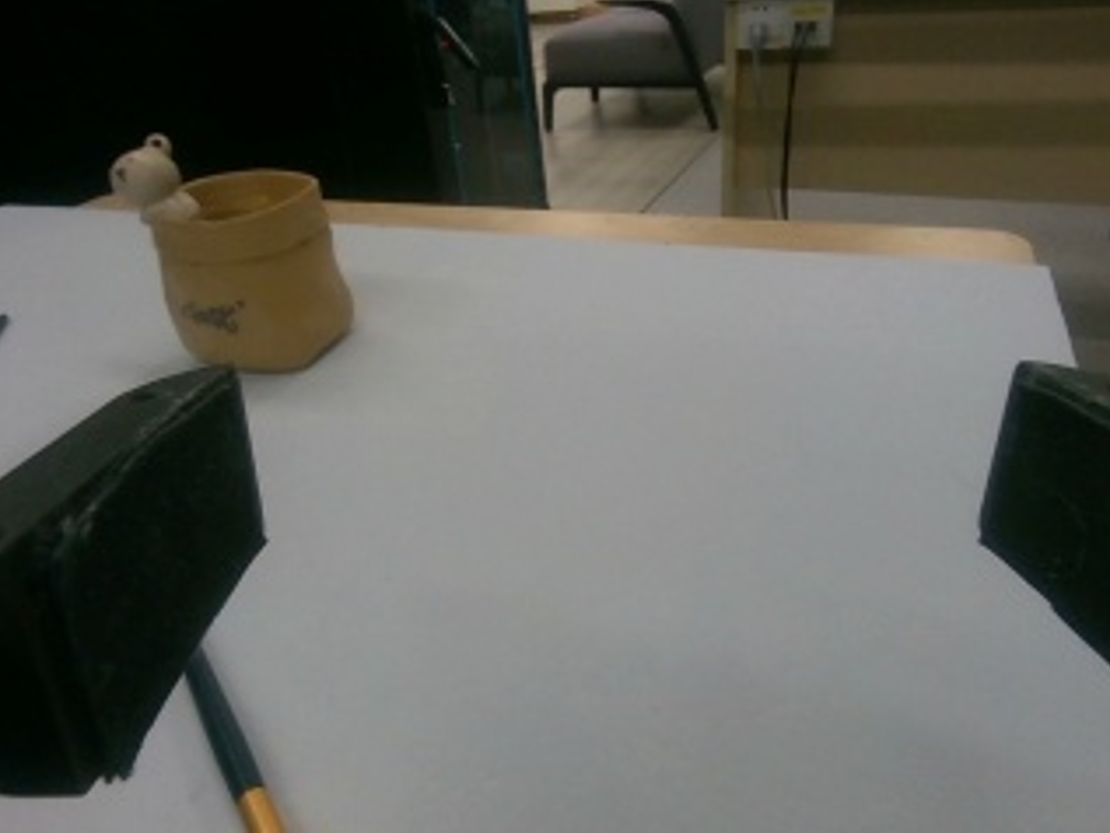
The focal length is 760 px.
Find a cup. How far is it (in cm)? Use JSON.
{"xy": [260, 309], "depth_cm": 34.3}
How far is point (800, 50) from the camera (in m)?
1.42
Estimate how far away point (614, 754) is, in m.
0.18
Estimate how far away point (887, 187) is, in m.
1.50
